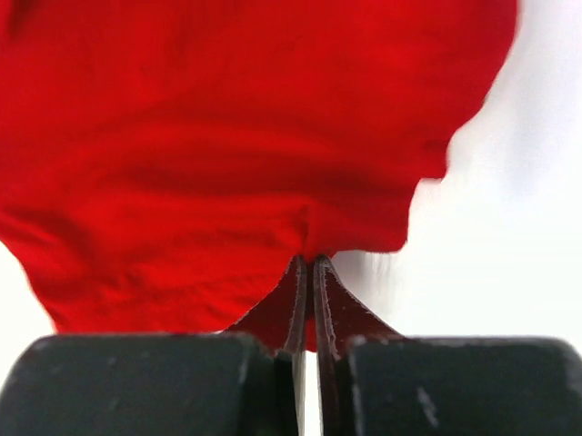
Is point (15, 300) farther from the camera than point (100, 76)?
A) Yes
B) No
A) Yes
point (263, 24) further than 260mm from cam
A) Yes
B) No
B) No
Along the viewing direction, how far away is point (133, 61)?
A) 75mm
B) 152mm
B) 152mm
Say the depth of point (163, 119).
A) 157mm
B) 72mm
A) 157mm
